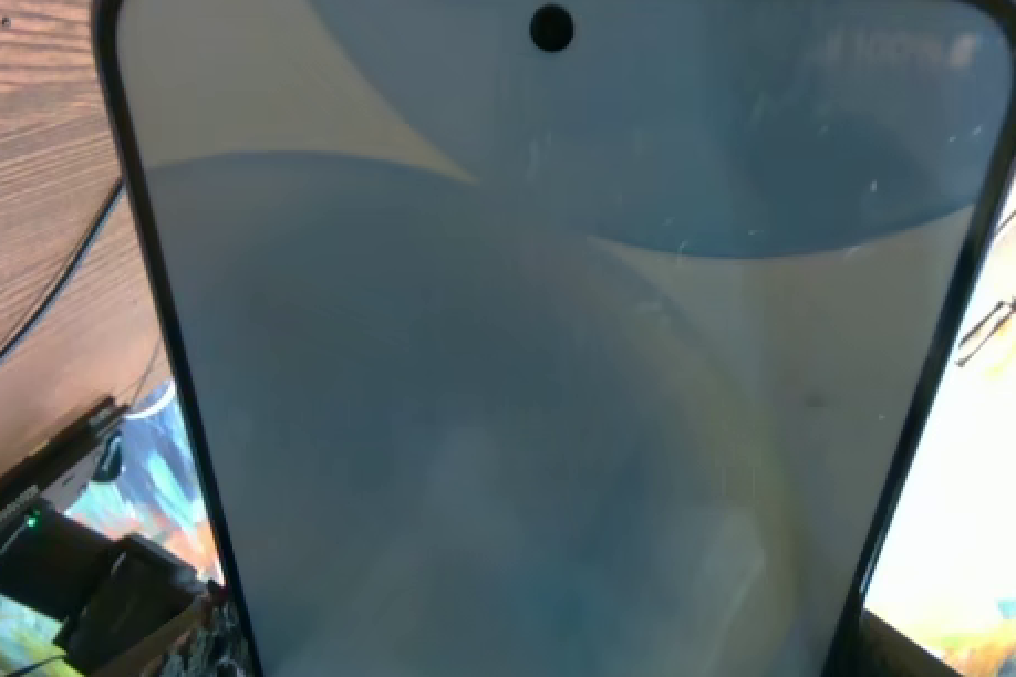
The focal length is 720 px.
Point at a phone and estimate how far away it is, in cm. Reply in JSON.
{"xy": [563, 222], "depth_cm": 6.6}
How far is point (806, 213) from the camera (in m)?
0.065
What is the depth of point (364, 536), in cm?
8.2
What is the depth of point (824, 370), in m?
0.071
